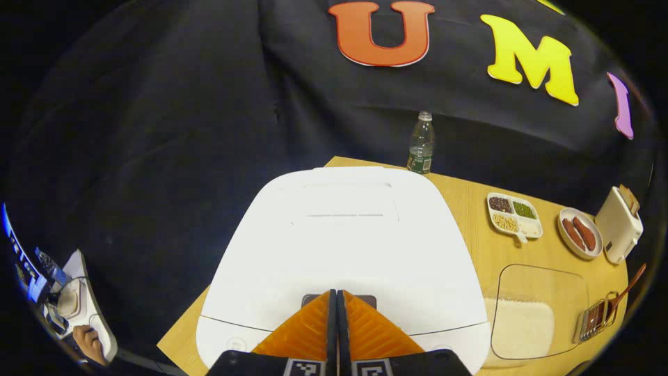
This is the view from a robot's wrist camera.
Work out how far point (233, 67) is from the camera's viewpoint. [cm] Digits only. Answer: 55.7
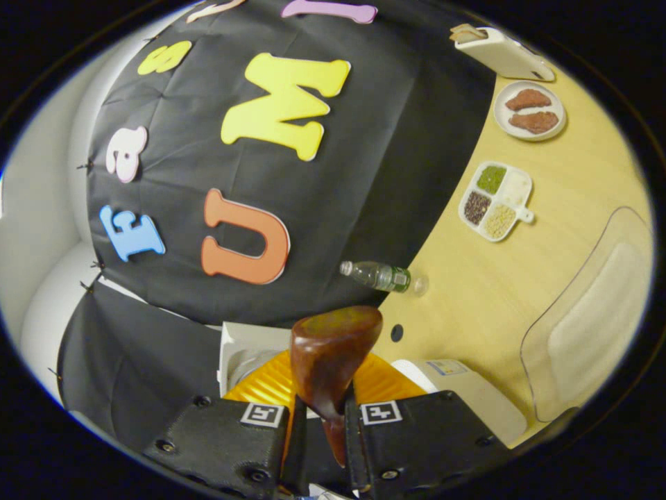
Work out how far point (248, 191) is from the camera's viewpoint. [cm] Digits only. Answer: 56.3
